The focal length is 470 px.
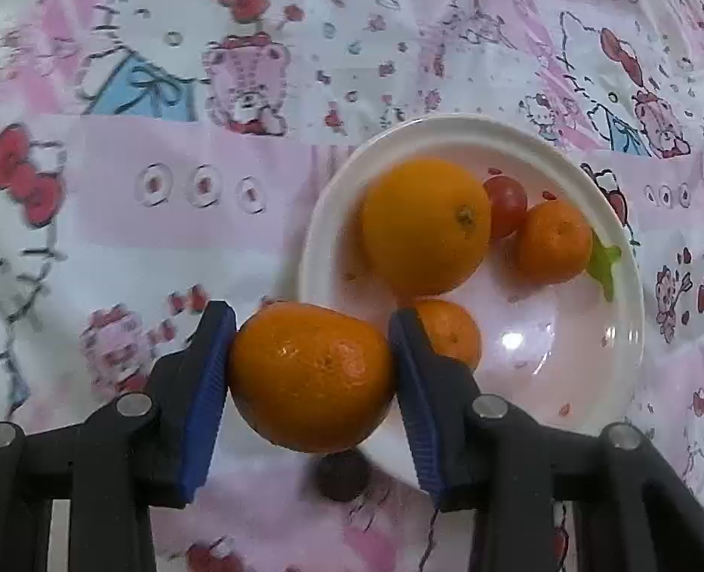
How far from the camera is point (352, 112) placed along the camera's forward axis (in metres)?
0.233

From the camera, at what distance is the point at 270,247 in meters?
0.202

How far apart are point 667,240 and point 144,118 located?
33.7cm

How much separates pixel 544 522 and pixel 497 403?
0.030 metres

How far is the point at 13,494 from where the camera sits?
0.177 ft

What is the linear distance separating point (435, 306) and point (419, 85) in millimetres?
130

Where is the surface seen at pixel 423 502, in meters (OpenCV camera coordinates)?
(0.036, 0.105, 0.206)

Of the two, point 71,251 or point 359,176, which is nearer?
point 71,251

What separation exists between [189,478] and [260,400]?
33 mm

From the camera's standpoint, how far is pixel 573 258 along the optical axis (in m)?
0.228

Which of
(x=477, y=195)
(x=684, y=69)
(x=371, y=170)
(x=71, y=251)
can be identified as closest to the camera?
(x=71, y=251)

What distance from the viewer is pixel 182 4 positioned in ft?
0.683

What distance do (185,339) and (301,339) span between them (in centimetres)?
9.9

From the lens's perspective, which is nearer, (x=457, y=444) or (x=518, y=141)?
(x=457, y=444)

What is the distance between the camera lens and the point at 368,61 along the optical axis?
0.236m

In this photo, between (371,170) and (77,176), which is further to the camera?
(371,170)

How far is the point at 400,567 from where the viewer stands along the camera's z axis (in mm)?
196

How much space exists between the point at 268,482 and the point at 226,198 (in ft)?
0.410

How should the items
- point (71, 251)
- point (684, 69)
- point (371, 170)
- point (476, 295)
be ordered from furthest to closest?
point (684, 69)
point (476, 295)
point (371, 170)
point (71, 251)

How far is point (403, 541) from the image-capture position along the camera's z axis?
199 mm

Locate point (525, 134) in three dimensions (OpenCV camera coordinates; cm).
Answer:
(10.2, -8.3, 24.5)

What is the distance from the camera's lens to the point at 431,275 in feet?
0.639

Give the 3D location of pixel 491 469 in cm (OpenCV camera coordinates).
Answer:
(2.3, 3.1, 7.1)
